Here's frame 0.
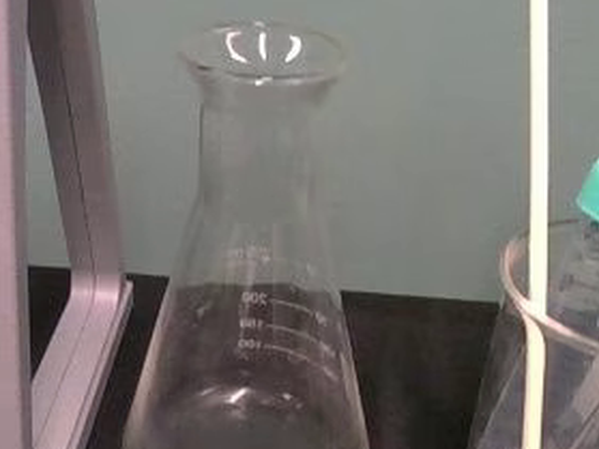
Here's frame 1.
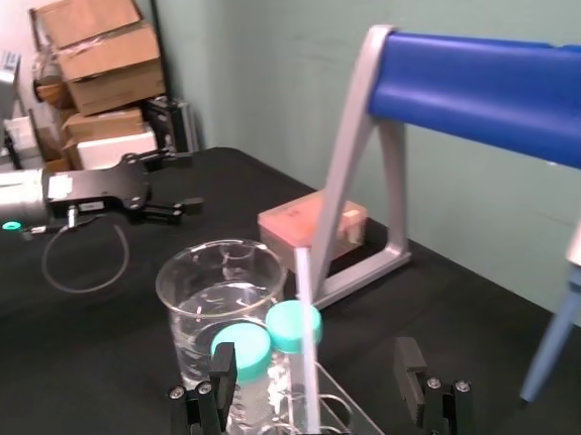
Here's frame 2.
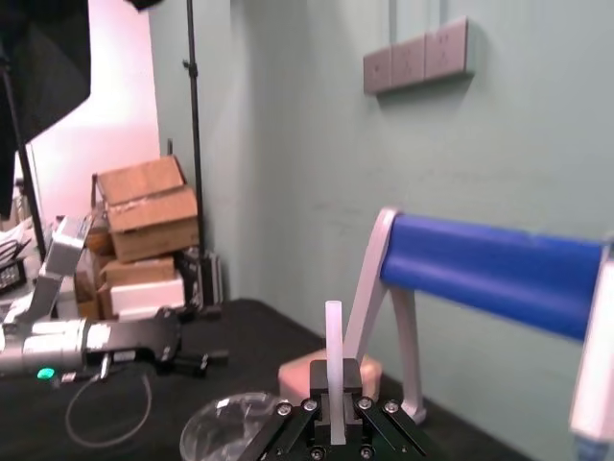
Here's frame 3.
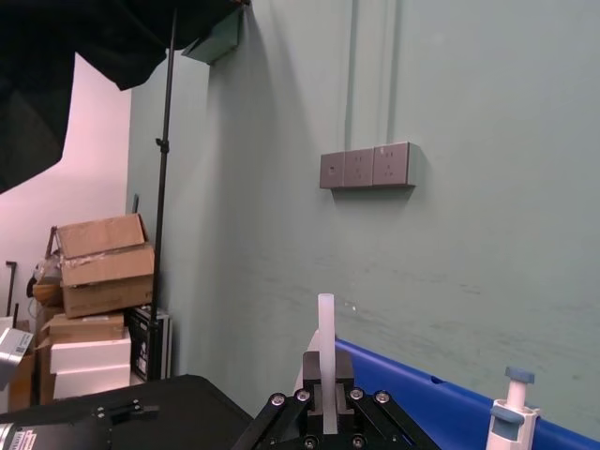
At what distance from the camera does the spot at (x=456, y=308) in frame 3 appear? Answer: Looks like 69.6 centimetres.
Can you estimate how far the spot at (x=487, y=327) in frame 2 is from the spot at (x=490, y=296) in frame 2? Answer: The distance is about 48.8 centimetres.
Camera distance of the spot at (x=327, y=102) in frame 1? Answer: That's 100.7 centimetres.
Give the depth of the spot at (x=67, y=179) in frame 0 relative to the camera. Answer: Roughly 33.7 centimetres.
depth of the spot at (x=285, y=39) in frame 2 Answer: I'd estimate 117.0 centimetres.
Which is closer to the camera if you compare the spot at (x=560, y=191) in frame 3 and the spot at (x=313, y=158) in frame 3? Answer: The spot at (x=560, y=191) in frame 3, it seems.
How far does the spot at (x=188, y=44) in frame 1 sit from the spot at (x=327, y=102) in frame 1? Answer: Around 86.9 centimetres.
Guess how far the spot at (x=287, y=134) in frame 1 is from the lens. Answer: Approximately 120.7 centimetres.
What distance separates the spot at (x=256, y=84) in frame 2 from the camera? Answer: Looks like 135.3 centimetres.
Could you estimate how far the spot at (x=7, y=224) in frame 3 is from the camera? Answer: Around 218.8 centimetres.
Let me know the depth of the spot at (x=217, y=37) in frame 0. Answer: 23.0 centimetres, roughly.
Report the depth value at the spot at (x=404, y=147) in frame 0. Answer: I'd say 63.2 centimetres.
